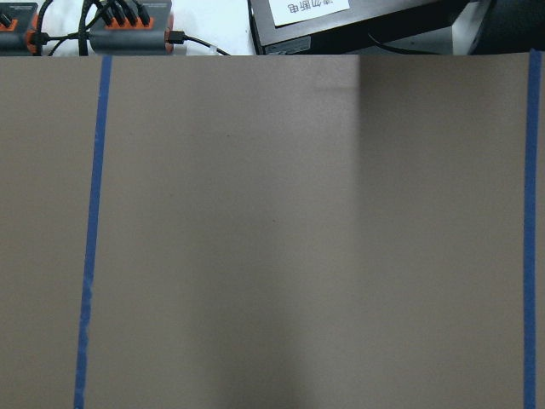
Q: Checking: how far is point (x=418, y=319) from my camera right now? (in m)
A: 0.349
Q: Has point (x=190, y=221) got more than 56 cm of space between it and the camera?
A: No
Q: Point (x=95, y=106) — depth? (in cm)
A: 38.9
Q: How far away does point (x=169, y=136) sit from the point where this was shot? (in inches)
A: 15.0
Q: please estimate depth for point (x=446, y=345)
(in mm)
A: 345
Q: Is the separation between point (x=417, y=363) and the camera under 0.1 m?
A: No
